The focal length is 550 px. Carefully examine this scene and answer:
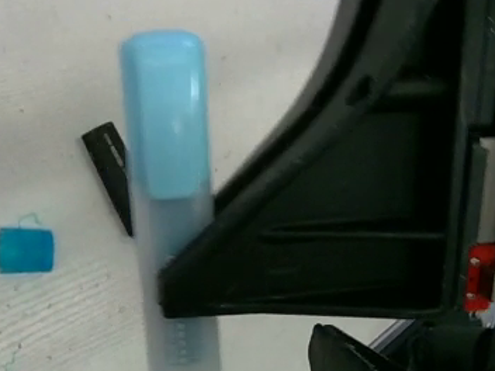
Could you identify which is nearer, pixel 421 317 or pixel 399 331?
pixel 421 317

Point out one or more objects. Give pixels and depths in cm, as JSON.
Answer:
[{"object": "black pen", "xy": [103, 154], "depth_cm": 34.7}]

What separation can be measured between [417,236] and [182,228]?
0.212ft

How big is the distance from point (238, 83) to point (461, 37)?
0.313 m

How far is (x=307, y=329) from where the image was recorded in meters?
0.465

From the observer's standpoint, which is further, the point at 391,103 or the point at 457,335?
the point at 457,335

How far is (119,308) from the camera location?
0.354 meters

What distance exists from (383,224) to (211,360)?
0.065 metres

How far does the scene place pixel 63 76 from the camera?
0.348 meters

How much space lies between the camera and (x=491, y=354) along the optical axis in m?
0.473

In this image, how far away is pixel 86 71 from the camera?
35.8 centimetres

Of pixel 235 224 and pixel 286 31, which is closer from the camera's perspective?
pixel 235 224

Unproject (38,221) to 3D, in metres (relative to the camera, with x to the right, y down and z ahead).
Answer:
(-0.128, 0.022, 0.325)

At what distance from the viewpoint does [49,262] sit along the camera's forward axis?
0.313 m

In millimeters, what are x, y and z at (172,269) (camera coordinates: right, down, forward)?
(-21, 24, 153)

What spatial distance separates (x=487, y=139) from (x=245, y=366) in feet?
1.036

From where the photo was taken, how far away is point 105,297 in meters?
0.348

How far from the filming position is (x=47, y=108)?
337 millimetres
